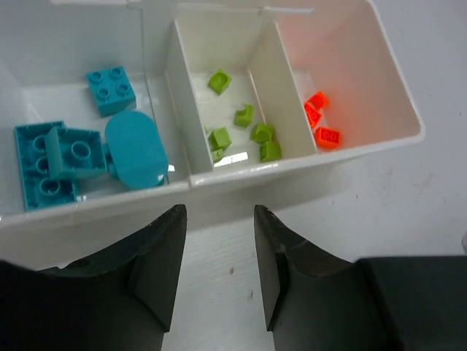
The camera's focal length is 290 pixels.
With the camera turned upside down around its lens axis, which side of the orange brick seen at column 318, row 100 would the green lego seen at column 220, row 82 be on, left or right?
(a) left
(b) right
(b)

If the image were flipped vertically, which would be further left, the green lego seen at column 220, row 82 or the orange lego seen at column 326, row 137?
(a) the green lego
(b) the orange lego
(a)

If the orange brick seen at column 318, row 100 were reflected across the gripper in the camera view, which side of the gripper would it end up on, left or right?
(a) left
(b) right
(a)

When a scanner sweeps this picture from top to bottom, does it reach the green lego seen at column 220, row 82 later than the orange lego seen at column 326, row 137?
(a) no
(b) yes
(a)

